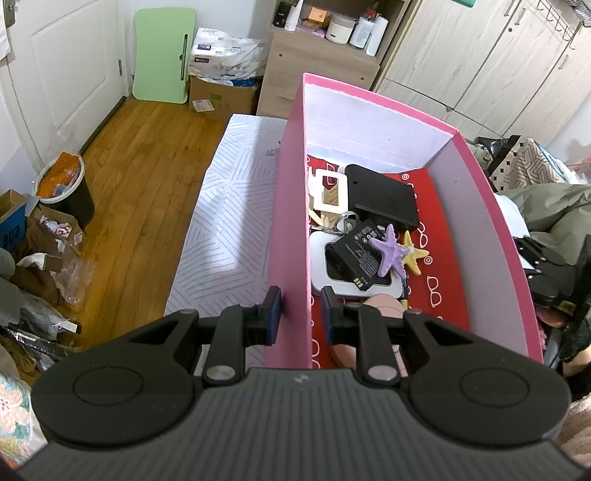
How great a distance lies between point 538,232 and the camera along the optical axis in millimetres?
506

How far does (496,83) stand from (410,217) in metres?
1.125

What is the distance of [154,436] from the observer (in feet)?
0.114

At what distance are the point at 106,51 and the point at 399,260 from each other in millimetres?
1528

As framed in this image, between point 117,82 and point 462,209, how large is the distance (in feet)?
5.384

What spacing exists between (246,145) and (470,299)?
302 millimetres

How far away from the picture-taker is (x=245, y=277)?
21.9 centimetres

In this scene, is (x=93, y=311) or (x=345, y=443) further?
(x=93, y=311)

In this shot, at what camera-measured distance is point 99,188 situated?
91.3 centimetres

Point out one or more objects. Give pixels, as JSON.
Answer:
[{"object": "pink box", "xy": [292, 222]}]

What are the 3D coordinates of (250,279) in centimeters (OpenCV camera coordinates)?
(-4.4, 4.4, 21.9)

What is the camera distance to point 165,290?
799 millimetres

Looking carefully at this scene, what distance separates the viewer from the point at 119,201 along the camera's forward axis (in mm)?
911

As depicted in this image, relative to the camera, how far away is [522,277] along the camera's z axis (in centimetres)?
18.3

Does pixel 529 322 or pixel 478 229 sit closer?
pixel 529 322

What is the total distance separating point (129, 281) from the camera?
0.775 metres

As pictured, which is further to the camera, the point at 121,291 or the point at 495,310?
the point at 121,291

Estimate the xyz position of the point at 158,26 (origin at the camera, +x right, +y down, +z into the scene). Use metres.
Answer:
(-0.736, -1.003, 0.968)
